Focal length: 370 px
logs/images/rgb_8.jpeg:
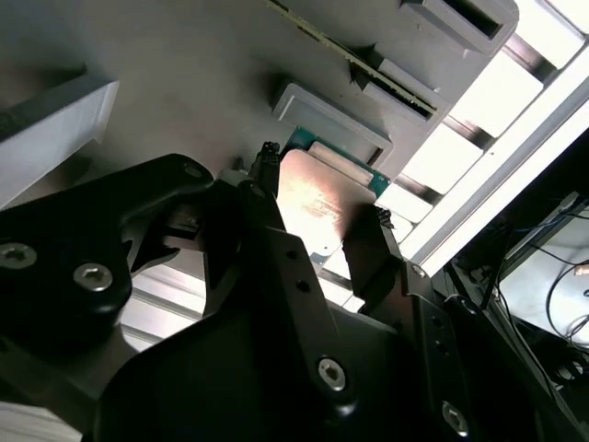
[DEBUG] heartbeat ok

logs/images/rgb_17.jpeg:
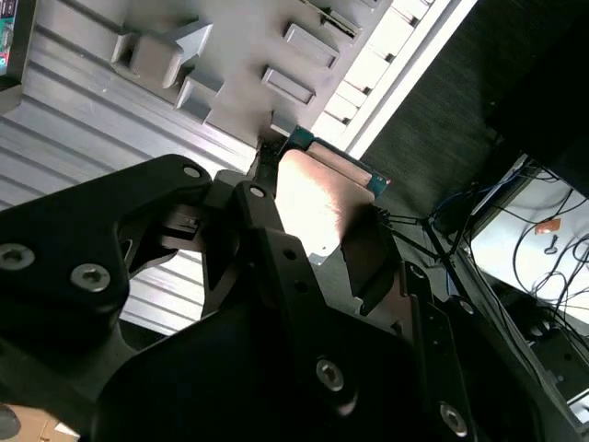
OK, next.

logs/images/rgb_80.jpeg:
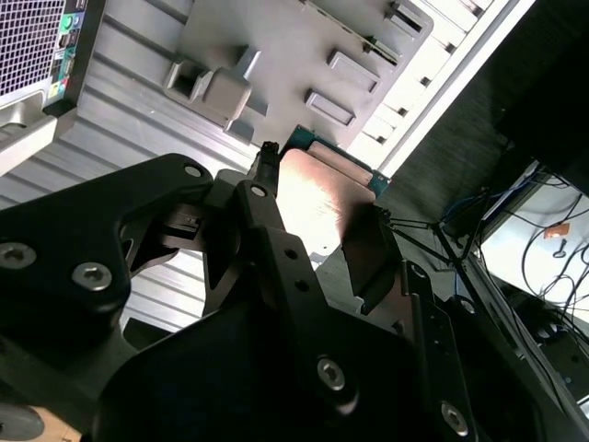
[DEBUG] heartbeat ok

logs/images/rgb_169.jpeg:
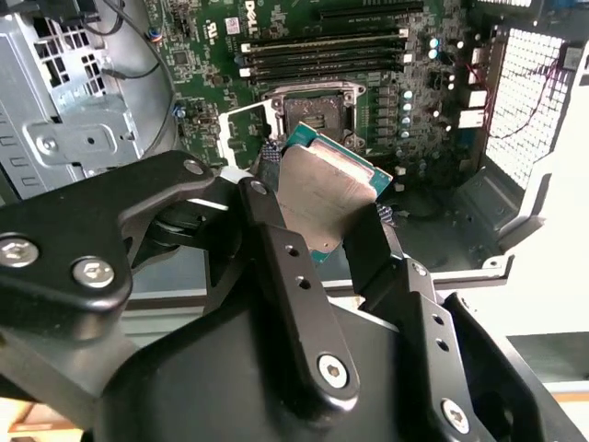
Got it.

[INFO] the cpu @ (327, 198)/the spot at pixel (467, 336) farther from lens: The cpu @ (327, 198).
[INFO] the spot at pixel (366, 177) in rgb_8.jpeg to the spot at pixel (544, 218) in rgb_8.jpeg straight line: 1032 mm.
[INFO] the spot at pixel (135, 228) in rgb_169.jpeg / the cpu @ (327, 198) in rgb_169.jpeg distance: 75 mm.
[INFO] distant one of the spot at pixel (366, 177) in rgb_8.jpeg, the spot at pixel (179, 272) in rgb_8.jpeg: The spot at pixel (179, 272) in rgb_8.jpeg.
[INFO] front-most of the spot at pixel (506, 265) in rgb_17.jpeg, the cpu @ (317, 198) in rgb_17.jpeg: The cpu @ (317, 198) in rgb_17.jpeg.
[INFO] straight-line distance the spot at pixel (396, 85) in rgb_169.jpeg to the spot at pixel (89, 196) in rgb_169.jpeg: 337 mm.
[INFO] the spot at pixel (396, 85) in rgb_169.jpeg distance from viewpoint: 354 mm.
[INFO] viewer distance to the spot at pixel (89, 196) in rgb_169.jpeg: 77 mm.
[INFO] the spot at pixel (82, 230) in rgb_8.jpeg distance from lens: 72 mm.
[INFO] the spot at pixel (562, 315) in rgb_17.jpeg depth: 1635 mm.
